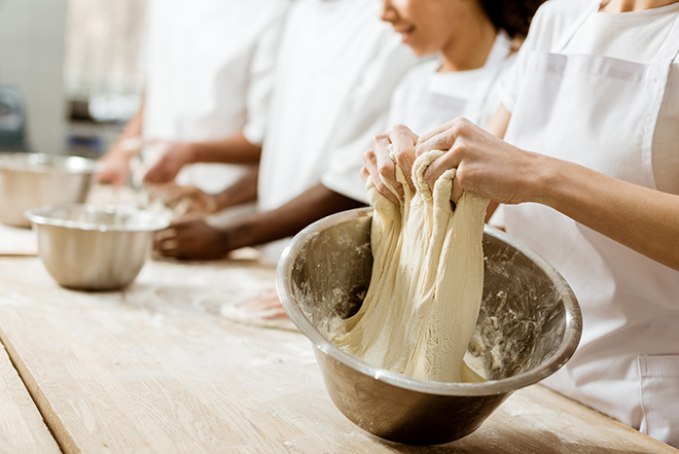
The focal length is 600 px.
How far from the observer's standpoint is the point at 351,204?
5.61ft

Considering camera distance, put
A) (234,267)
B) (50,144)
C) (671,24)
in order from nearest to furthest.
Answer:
(671,24) < (234,267) < (50,144)

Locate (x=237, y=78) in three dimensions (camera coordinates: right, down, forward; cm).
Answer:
(-40, -57, 234)

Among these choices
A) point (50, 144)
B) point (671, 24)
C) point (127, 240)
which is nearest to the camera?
point (671, 24)

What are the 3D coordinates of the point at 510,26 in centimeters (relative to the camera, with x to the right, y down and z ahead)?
(40, -47, 142)

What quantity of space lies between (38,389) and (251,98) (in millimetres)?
1692

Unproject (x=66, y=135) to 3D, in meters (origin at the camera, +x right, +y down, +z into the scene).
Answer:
(-1.79, -0.60, 3.95)

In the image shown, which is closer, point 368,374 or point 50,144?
point 368,374

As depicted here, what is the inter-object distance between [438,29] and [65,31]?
3.24 metres

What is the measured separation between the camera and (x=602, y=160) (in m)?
0.90

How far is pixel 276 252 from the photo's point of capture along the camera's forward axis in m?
2.07

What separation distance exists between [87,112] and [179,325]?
136 inches

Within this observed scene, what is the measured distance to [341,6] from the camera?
2.01 metres

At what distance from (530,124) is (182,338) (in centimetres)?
71

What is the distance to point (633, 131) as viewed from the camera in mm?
875

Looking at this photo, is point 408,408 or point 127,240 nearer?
point 408,408

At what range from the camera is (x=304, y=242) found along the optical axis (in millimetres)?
806

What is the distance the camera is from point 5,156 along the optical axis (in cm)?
202

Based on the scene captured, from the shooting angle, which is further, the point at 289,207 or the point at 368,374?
the point at 289,207

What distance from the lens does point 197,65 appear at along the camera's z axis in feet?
8.16

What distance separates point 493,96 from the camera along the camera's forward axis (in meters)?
1.29

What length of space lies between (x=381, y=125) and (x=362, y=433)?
114cm

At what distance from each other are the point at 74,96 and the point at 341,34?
9.32ft
